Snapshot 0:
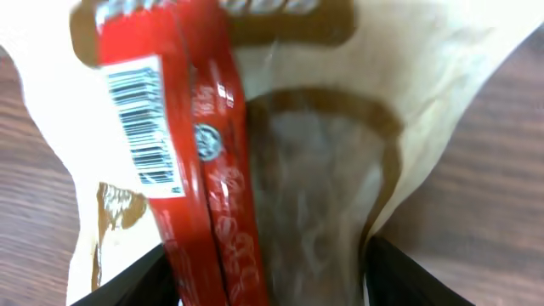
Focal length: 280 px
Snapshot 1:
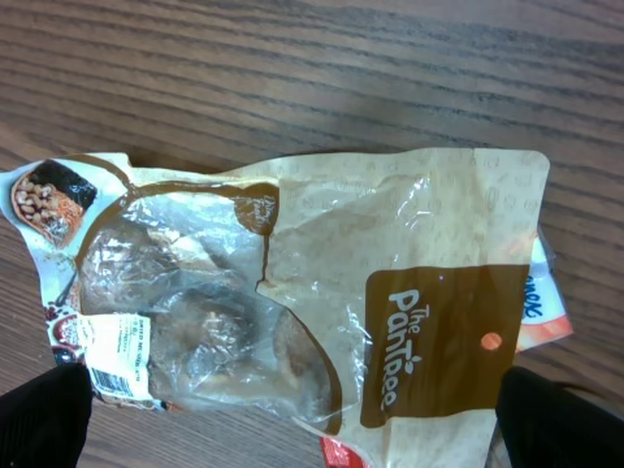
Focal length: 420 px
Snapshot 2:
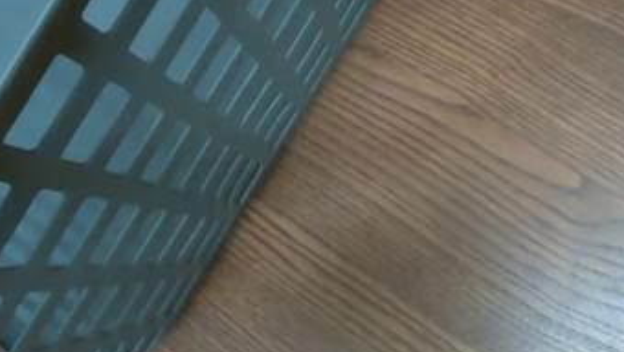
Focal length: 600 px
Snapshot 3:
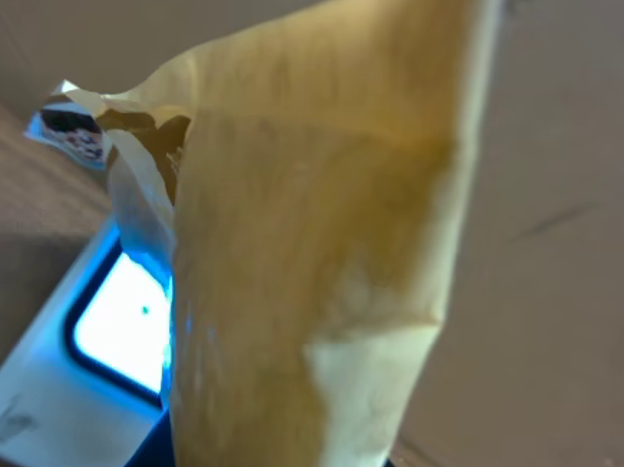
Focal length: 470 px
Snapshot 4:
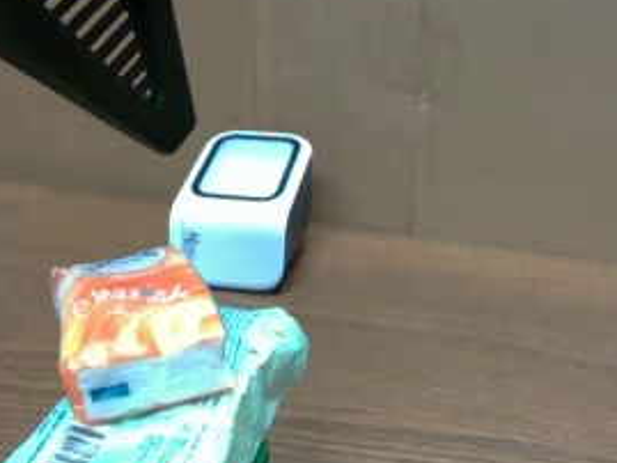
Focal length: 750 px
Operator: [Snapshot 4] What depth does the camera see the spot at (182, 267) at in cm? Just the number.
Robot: 28.5
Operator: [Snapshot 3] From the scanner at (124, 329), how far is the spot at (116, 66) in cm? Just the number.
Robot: 15.2
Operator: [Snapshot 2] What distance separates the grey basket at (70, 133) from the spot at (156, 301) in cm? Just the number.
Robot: 16.8
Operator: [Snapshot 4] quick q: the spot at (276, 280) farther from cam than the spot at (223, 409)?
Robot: Yes.
